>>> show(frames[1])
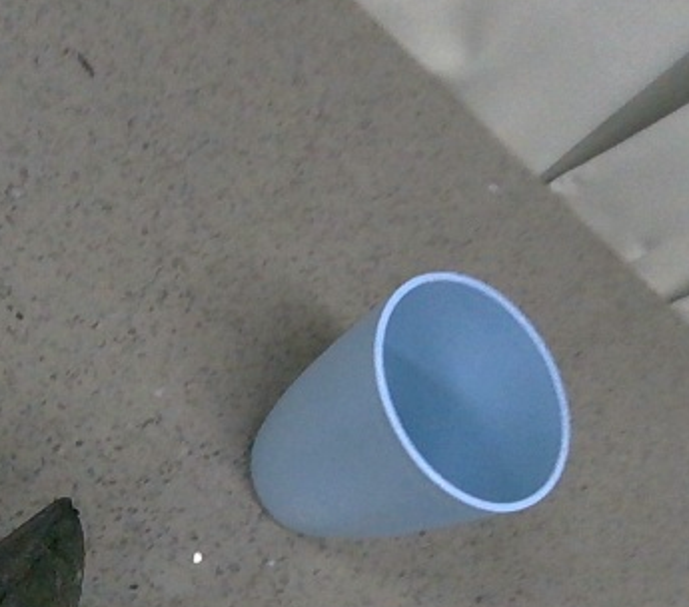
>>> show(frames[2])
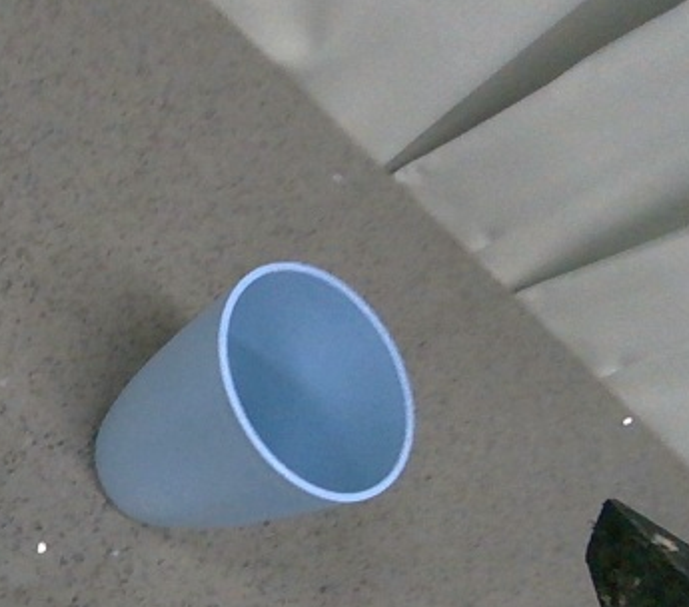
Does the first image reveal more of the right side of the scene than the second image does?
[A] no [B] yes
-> [A] no
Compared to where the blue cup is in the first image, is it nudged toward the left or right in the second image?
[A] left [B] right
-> [A] left
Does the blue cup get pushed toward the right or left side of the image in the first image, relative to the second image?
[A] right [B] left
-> [A] right
